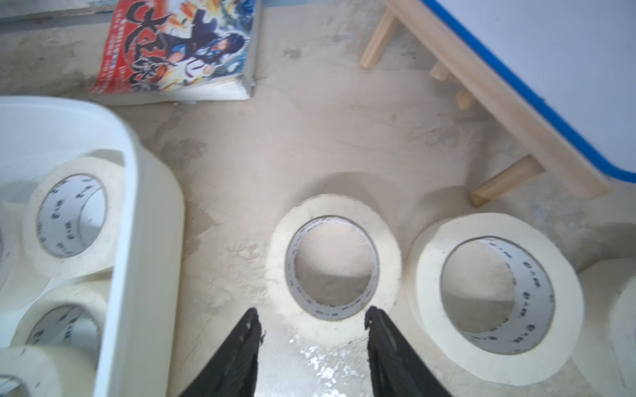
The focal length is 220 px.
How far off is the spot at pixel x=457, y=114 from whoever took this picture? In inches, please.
9.3 inches.
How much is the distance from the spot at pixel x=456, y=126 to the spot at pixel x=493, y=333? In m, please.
That's roughly 0.184 metres.
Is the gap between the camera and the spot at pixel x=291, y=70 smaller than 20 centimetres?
no
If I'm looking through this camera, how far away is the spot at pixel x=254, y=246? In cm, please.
About 23.9 centimetres from the camera.
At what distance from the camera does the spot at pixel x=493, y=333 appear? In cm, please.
19.1 centimetres.
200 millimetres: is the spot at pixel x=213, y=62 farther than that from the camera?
yes
